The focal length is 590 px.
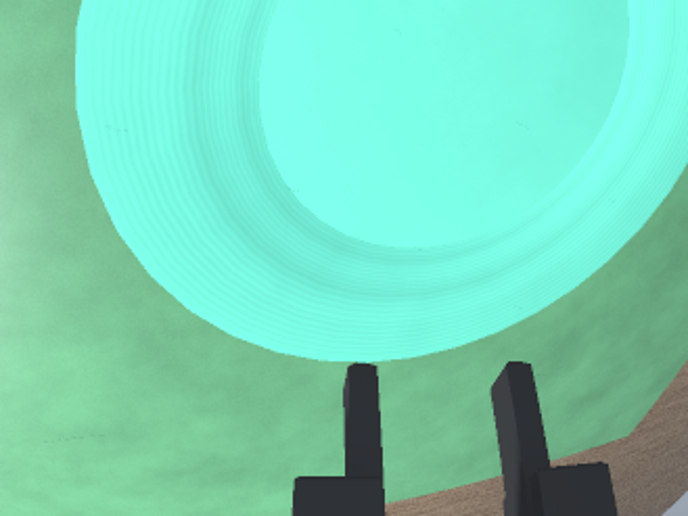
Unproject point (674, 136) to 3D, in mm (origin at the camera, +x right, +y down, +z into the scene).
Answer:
(155, -56, 242)

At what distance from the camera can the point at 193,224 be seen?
195mm

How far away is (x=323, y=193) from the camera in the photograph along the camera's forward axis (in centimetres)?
21.5

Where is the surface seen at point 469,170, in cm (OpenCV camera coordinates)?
(5.0, -3.5, 23.0)

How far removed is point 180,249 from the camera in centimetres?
19.8

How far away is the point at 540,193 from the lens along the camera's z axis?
251mm

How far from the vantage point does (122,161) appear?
16.9 cm

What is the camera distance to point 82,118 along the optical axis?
154 millimetres

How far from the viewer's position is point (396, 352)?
270 mm

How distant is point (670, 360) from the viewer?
17.00 inches
